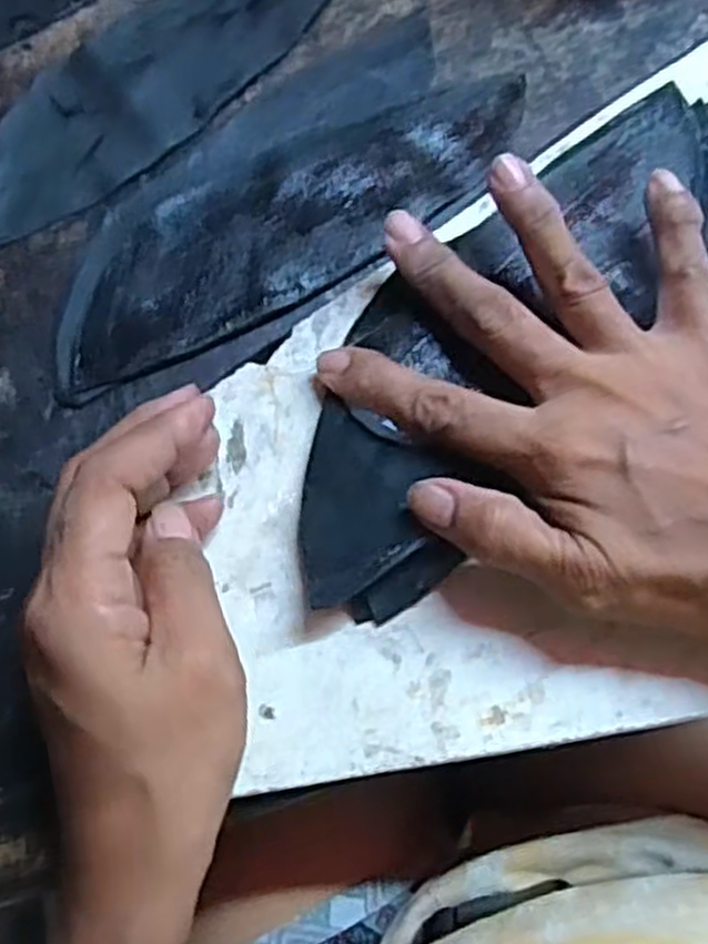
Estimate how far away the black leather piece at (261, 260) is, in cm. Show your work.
Edges: (57, 345), (523, 104)
Actual size ≈ 21.2 cm
Size in the image = √((523 − 57)² + (345 − 104)²) = 525 px
Focal length ≈ 870 px
Distance = focal length × actual size / size in the image = 870 × 21.2 / 525 = 35.1 cm
